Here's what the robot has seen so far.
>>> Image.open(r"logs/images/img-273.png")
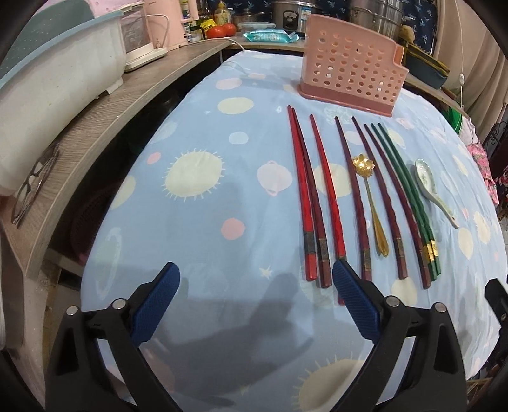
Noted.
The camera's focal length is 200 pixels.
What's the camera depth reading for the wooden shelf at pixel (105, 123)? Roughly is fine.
Its depth is about 19 cm.
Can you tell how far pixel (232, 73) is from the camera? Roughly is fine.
The depth is 33 cm.
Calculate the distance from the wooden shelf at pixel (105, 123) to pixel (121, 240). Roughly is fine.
About 17 cm, straight-line.
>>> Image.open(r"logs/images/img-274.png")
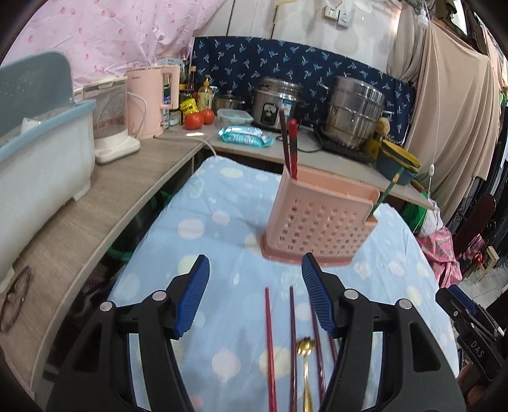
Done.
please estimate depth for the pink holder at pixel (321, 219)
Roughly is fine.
Close to 27 cm.
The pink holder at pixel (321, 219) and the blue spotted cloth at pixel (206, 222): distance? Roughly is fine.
Around 20 cm, point to point.
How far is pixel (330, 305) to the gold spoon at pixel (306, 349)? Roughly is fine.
Close to 20 cm.
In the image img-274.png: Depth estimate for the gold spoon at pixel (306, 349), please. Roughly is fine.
20 cm or so.
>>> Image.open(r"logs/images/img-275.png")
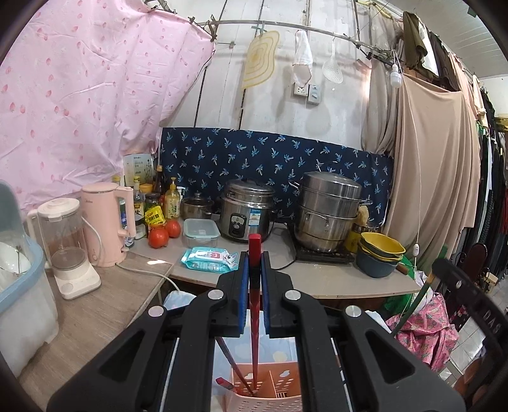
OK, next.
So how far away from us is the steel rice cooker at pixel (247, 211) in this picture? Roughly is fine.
The steel rice cooker at pixel (247, 211) sits about 83 cm away.
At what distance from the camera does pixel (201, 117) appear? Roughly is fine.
111 cm or so.
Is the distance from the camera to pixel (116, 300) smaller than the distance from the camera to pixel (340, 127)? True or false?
True.
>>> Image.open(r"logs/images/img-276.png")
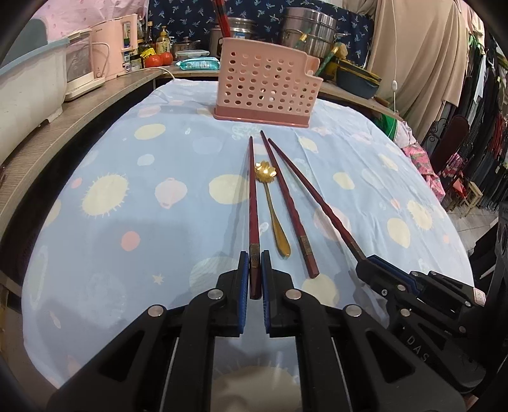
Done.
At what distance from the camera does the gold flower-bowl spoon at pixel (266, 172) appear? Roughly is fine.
I'd estimate 22 cm.
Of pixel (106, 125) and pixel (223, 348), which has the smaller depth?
Pretty sure it's pixel (223, 348).
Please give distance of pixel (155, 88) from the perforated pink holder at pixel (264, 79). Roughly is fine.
~55 cm
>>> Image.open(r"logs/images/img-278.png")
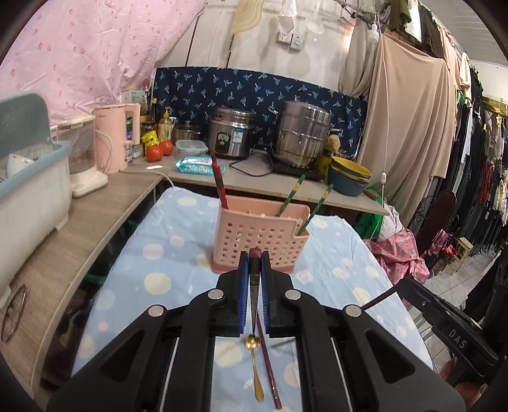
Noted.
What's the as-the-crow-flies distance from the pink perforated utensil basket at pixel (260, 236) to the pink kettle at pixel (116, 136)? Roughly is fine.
My estimate is 59 cm.
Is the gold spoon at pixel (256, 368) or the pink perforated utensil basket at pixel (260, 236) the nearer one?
It looks like the gold spoon is nearer.
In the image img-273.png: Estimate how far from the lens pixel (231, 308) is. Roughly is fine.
That's 13 cm.
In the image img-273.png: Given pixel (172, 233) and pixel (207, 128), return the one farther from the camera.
Pixel (207, 128) is farther.
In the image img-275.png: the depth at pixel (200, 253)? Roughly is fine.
About 66 cm.
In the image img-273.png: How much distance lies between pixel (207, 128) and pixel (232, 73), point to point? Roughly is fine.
About 20 cm apart.
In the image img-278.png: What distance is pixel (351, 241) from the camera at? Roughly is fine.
Estimated at 59 cm.
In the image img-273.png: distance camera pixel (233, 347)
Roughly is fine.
11 cm from the camera.
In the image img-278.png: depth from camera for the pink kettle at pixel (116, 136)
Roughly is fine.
It's 52 cm away.
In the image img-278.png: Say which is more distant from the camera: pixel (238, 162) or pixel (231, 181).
Pixel (238, 162) is further away.
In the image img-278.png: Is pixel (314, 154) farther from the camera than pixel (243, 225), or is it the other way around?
pixel (314, 154)
